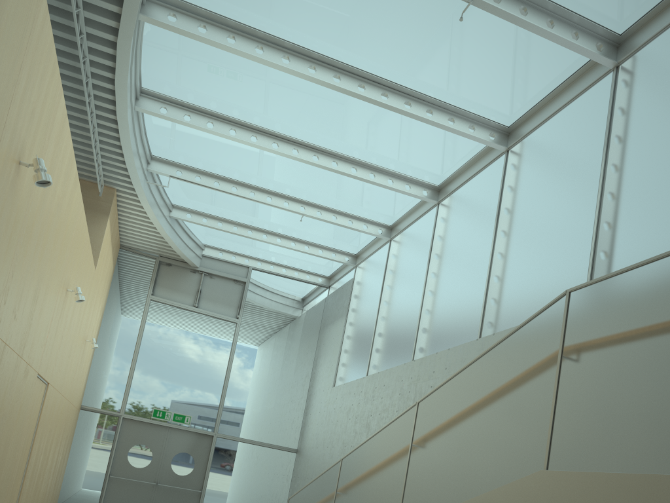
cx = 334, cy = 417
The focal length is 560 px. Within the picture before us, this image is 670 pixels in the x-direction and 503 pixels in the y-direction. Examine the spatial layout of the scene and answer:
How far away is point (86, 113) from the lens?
7058 mm

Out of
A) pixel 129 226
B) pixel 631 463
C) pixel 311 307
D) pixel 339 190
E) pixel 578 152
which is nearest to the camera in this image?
pixel 631 463

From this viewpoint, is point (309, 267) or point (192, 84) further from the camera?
point (309, 267)

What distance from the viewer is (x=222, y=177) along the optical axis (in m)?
9.20

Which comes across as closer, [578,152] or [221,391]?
[578,152]

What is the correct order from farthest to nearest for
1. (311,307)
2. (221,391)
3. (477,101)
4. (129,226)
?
(311,307) → (221,391) → (129,226) → (477,101)

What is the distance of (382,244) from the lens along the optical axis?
34.7ft

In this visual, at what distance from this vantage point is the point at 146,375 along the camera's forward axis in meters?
11.9

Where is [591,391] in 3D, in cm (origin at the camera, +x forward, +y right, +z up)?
(275, 127, 13)

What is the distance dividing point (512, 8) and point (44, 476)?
27.4 ft

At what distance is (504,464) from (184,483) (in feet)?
32.3

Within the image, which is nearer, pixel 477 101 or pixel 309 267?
pixel 477 101

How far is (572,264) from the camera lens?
547 centimetres

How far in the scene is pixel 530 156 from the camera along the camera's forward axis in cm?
657

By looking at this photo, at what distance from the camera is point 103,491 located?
449 inches

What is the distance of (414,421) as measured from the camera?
4.42m

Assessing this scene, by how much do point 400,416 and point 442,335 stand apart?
10.7ft

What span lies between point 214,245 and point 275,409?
3.90m

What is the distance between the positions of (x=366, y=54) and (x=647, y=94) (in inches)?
113

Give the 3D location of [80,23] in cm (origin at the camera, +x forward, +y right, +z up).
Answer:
(543, -248, 385)

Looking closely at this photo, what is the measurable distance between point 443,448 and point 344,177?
622cm

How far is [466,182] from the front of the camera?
795 cm

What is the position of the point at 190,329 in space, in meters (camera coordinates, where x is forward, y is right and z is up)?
(12.27, -3.19, 1.95)
